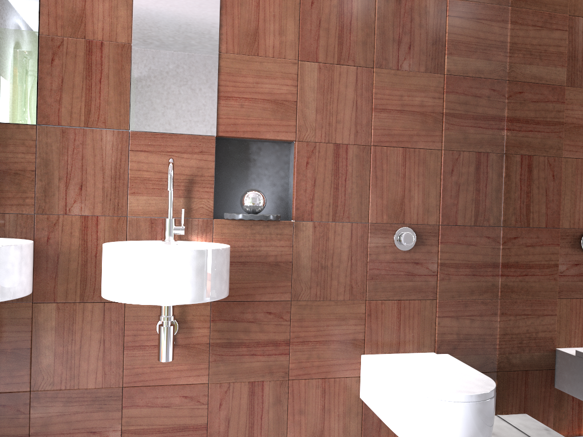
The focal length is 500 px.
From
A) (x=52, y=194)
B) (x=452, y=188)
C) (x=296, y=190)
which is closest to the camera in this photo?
(x=52, y=194)

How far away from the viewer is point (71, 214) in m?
1.83

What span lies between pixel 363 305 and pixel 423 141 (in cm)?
73

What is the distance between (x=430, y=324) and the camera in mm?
2140

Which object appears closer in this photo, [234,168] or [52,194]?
[52,194]

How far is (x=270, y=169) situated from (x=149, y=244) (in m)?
0.59

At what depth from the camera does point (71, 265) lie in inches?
72.1

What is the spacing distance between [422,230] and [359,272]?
0.32 meters

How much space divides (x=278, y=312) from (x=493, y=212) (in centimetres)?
103

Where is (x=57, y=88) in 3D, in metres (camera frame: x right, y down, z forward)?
(-0.84, -0.47, 1.81)

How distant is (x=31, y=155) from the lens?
5.89 ft

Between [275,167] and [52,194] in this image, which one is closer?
[52,194]

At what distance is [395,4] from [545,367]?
1.55 meters

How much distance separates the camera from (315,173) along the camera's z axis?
6.63ft

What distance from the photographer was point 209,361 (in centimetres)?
195

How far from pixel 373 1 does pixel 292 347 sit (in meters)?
1.44

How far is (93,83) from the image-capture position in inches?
72.2

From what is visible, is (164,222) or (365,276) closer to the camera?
(164,222)

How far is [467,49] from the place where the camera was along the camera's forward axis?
214 centimetres

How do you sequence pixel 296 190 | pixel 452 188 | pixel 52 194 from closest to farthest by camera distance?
pixel 52 194 → pixel 296 190 → pixel 452 188

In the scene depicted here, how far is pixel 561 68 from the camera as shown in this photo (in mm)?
1877

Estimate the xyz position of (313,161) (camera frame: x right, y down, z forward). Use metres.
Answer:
(0.09, -0.23, 2.02)

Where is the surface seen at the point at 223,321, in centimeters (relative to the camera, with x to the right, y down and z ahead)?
(-26, 40, 195)
